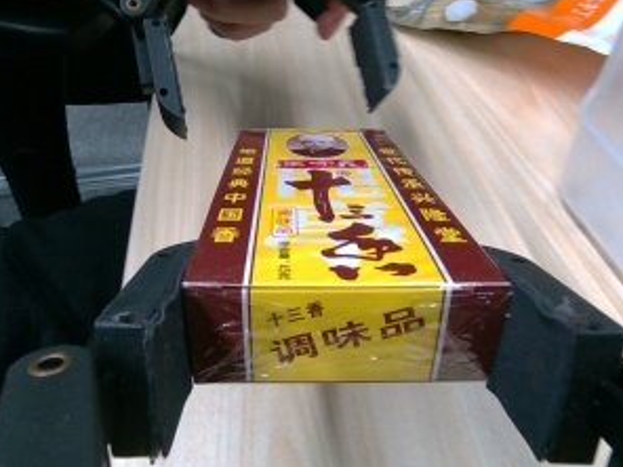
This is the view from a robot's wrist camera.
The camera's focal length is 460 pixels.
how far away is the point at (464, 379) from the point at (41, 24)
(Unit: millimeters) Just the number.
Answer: 362
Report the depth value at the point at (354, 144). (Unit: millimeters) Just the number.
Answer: 167
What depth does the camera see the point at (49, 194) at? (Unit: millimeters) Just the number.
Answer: 426
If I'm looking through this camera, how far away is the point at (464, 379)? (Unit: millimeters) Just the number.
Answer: 86
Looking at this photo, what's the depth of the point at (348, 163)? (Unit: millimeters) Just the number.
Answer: 143
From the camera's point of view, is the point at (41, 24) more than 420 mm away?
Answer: No
